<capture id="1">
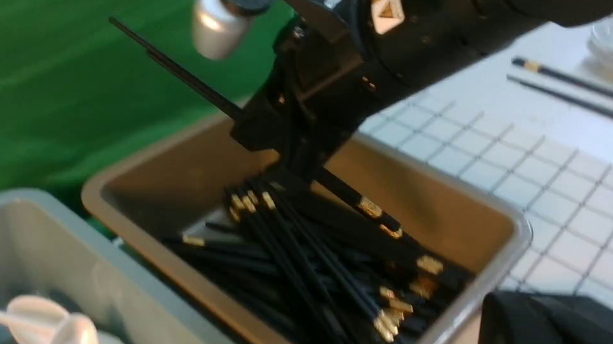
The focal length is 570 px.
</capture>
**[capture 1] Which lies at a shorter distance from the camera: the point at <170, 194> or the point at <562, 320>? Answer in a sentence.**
The point at <562, 320> is in front.

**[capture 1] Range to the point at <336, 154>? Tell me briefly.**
Close to 538 millimetres.

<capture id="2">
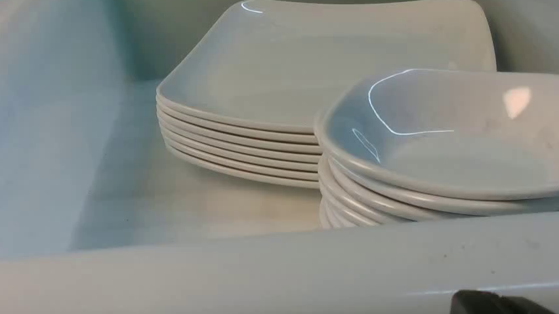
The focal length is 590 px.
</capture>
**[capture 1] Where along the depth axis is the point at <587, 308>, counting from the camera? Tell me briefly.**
Depth: 446 millimetres.

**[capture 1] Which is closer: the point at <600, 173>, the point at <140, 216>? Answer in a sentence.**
The point at <140, 216> is in front.

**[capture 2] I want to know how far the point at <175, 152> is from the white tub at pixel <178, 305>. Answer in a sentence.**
They're about 290 millimetres apart.

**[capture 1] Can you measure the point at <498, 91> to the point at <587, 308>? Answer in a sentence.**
It comes to 395 millimetres.

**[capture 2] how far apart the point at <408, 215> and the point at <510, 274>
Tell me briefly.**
~82 millimetres

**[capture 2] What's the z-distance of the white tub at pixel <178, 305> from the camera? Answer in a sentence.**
I'd estimate 136 millimetres.

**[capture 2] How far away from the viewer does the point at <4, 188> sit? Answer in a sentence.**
Its depth is about 312 millimetres.

